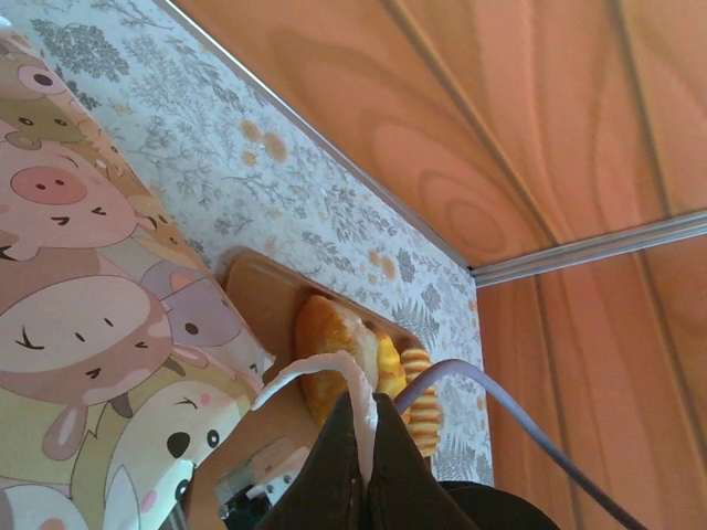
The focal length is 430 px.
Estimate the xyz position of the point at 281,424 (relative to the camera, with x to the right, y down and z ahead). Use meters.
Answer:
(-0.072, 0.158, 0.424)

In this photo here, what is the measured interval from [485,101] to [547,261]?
0.47 m

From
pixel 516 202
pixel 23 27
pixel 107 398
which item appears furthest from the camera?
pixel 516 202

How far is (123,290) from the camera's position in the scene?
0.641 feet

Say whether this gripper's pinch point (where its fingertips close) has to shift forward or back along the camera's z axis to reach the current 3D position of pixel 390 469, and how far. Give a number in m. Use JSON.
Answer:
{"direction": "back", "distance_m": 0.035}

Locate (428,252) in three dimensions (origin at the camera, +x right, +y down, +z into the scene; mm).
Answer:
(140, -22, 816)

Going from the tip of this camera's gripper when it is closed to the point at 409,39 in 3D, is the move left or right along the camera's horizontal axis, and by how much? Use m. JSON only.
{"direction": "right", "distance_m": 0.066}

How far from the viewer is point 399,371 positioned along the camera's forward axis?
553 millimetres

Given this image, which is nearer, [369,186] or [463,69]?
[463,69]

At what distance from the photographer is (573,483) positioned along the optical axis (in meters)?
0.75

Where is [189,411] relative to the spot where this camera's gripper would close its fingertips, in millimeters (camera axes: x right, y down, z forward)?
(-71, 29, 85)

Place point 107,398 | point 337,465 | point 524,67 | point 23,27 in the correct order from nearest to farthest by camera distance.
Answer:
point 337,465
point 107,398
point 23,27
point 524,67

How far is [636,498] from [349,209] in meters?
0.66

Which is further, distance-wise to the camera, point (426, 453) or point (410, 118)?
point (410, 118)

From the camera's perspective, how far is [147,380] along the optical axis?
0.18 meters

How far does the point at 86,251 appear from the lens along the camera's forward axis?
197mm

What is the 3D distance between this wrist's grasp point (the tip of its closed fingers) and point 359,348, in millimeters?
368

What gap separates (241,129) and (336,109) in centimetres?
17.7

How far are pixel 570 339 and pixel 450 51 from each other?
24.04 inches

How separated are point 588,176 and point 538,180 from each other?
7.9 centimetres

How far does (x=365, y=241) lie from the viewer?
64.9cm

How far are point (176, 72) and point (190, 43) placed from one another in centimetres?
5.0

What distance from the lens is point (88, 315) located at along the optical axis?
0.18 meters

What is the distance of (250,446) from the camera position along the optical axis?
1.278ft

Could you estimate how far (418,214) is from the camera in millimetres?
851

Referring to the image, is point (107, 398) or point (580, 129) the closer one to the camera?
point (107, 398)

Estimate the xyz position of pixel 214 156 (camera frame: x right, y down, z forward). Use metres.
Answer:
(-0.147, -0.114, 0.454)
